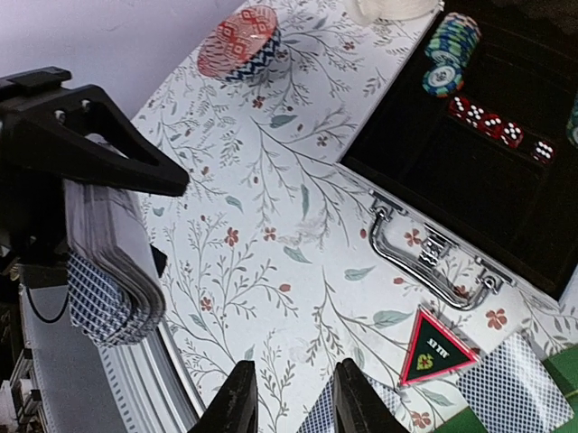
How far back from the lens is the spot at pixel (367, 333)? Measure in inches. I'd say 8.9 inches.
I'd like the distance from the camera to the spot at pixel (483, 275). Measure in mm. I'd say 176 millimetres.
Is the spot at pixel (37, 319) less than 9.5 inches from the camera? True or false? false
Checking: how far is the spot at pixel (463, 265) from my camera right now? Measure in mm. Depth: 206 millimetres.
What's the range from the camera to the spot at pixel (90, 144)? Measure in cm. Around 9.8 centimetres.
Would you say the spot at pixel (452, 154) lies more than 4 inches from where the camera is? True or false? true
